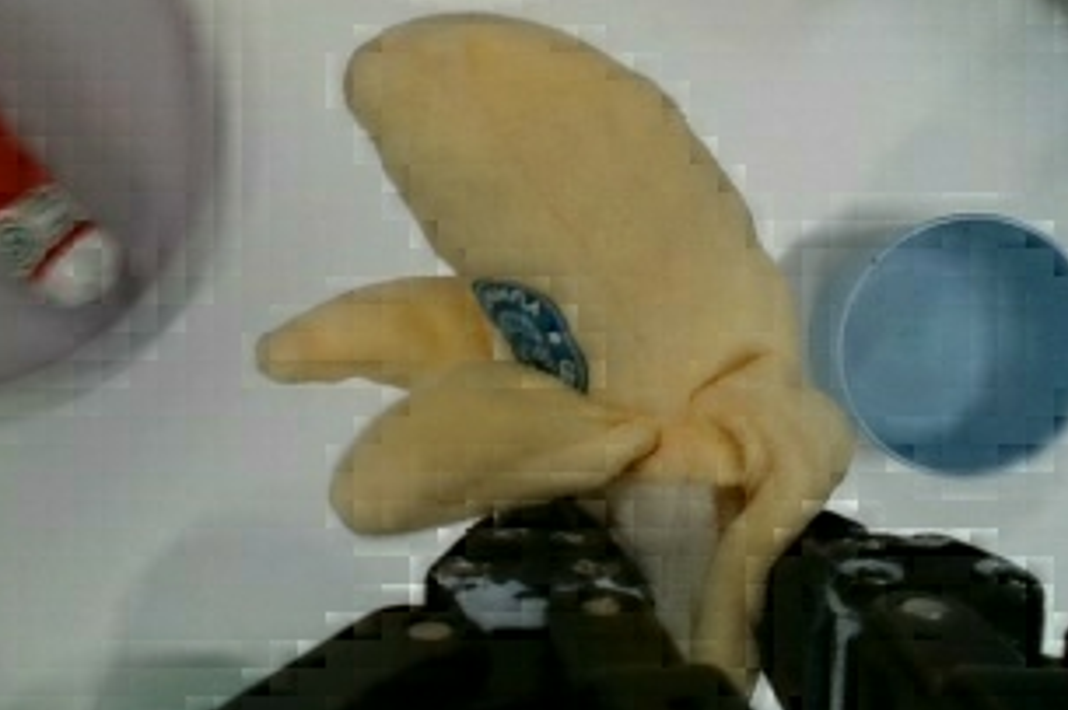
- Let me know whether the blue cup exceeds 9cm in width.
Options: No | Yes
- Yes
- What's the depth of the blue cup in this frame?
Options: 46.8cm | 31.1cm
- 46.8cm
